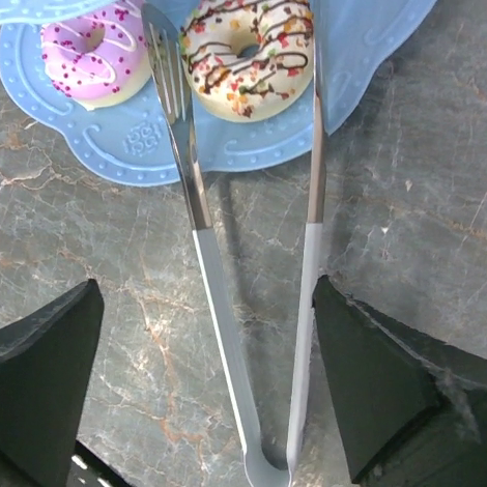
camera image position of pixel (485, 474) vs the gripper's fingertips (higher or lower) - lower
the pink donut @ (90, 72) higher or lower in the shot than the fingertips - higher
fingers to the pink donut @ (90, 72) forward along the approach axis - 13.6 cm
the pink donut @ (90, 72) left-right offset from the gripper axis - left 6.3 cm
